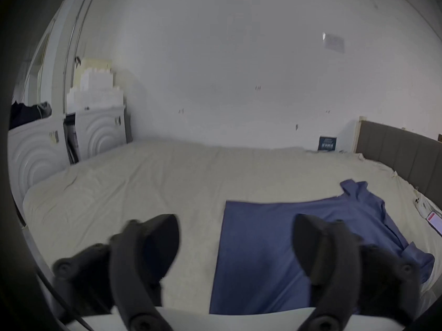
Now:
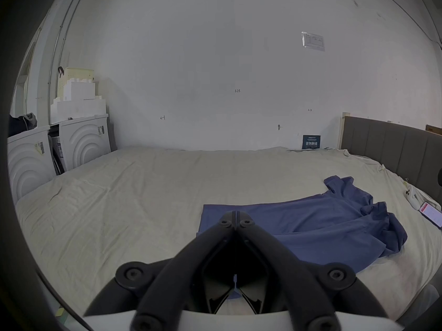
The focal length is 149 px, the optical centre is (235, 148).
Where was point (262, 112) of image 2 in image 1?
[281, 111]
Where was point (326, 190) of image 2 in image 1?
[342, 192]
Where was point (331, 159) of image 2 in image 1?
[346, 162]
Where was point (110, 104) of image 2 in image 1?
[128, 96]
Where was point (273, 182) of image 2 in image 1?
[291, 182]
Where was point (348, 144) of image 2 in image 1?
[363, 148]
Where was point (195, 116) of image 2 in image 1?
[214, 111]
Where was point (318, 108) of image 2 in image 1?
[336, 110]
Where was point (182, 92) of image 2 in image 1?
[202, 87]
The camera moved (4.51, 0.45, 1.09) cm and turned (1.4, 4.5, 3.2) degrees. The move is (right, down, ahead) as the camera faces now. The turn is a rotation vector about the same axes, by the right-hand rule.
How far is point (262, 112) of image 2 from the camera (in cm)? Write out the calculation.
In image 1: (281, 111)
Lens distortion: small
Corrected for the turn = (281, 111) rotated by (-1.4, -4.5, -3.2) degrees = (266, 113)
Shift in x = 266 - 262 = 4 px, too small to triangulate
Estimated depth ≈ 114.7 cm
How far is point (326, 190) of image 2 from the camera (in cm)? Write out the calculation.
In image 1: (342, 192)
Lens distortion: too large to triangulate
Estimated depth ≈ 51.4 cm
